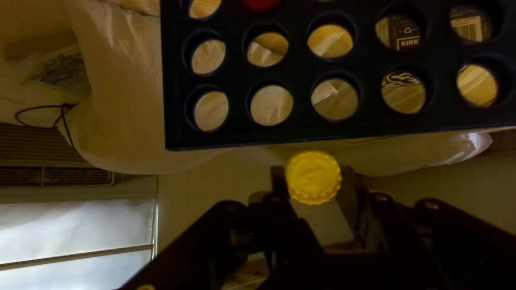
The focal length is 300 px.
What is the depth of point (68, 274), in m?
1.069
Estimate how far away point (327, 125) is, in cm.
15.2
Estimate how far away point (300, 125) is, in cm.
15.5
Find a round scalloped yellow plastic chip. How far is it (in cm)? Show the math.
Position in the image: (314, 177)
Edge pixels: (286, 178), (341, 178)
Apparent span = 341 − 286 = 55 px
Actual span ≈ 2.9 cm
Distance = focal length × actual span / apparent span = 300 × 2.9 / 55 = 15.8 cm
